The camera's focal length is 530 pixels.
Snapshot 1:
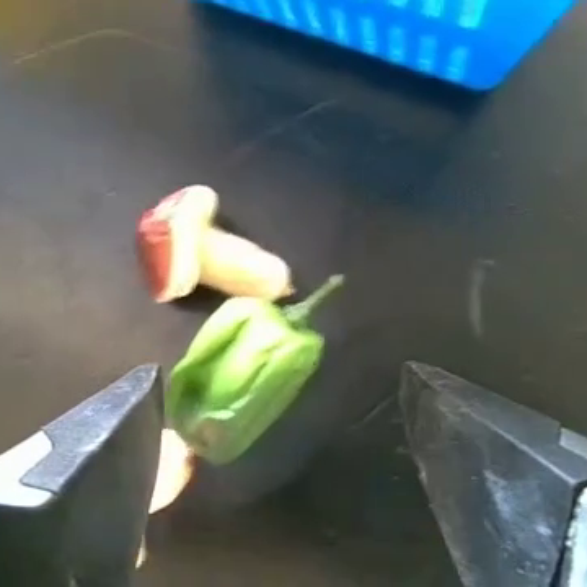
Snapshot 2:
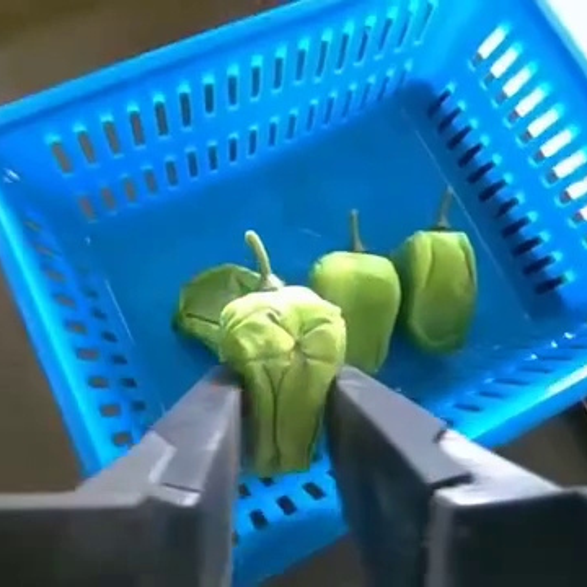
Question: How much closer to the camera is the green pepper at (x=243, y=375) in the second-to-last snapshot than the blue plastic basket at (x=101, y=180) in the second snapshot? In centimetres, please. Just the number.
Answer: 4.3

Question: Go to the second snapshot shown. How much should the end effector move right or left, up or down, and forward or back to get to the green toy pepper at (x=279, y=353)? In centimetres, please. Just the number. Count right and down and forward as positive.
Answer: [-0.4, -1.1, -0.7]

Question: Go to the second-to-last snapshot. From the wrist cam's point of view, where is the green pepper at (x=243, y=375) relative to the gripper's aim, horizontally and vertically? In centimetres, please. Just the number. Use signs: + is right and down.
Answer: [-1.1, -0.2]

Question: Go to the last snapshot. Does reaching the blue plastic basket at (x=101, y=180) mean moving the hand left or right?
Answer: left

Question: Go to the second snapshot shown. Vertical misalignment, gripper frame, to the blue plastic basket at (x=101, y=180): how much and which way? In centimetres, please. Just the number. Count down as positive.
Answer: -3.3

